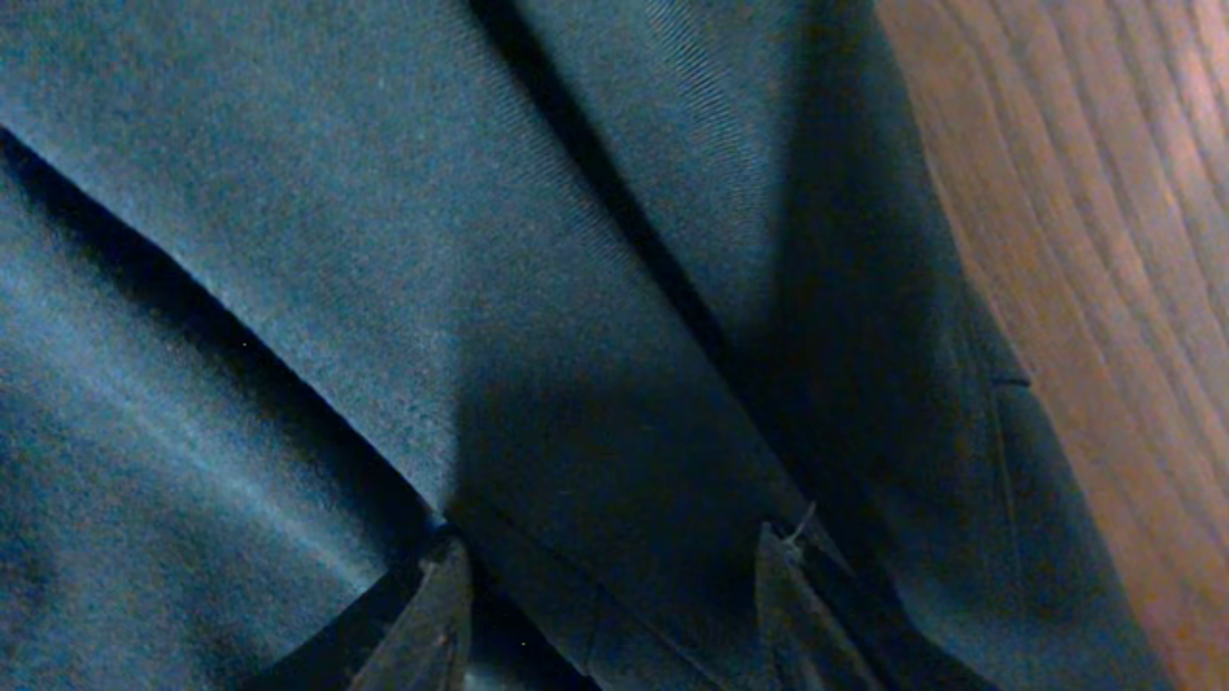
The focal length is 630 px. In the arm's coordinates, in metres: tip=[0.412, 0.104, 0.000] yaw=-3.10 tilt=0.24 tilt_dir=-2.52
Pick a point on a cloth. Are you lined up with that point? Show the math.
Cloth: pixel (481, 265)
Going straight down, the gripper lands at: (604, 560)
Gap right in the picture ≈ -0.016 m
Gap up in the picture ≈ 0.047 m
Picture right, in the arm's axes = (cos(yaw), sin(yaw)) = (cos(-3.10), sin(-3.10)) = (-0.999, -0.042)
Picture up, in the arm's axes = (-sin(yaw), cos(yaw)) = (0.042, -0.999)
Move = gap right × picture right + gap up × picture up = -0.016 × (-0.999, -0.042) + 0.047 × (0.042, -0.999) = (0.018, -0.046) m
Target = tip + move = (0.412, 0.104) + (0.018, -0.046) = (0.430, 0.058) m
Length of the move = √(0.018² + (-0.046)²) = 0.049 m
Lined up (within 0.02 m)? 0.049 ≥ 0.02, so no
